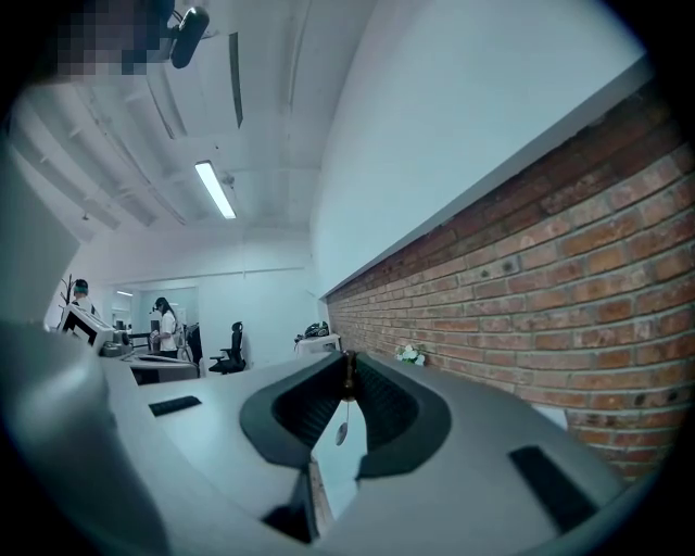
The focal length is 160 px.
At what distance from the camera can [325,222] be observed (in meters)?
1.991

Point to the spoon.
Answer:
[341,431]

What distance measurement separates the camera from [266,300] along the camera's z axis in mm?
2970

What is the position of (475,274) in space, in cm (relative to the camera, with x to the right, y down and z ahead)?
(44.1, 0.0, 48.9)

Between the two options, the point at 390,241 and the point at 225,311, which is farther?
the point at 225,311

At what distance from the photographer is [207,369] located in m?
2.312

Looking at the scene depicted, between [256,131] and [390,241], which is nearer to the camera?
[390,241]

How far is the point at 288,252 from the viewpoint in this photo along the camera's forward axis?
3309 mm

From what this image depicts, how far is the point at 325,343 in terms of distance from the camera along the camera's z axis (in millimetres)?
2312

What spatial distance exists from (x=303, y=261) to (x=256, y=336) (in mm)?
1751

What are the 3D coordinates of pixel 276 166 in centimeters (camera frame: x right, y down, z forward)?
(-97.9, -146.1, 189.0)

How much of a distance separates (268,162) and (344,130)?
126.9 centimetres

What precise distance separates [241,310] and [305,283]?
1366 millimetres

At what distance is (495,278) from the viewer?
0.417m

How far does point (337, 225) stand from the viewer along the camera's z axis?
1516 millimetres

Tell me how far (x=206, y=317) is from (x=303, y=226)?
9.116 feet

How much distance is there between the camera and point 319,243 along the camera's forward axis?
2.423 meters

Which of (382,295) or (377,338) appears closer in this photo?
(382,295)
